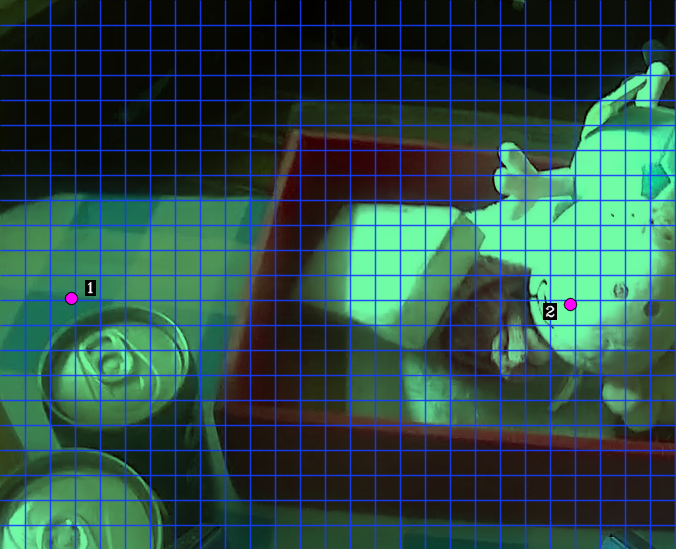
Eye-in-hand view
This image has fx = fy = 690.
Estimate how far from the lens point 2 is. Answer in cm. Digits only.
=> 23
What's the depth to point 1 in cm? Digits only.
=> 37
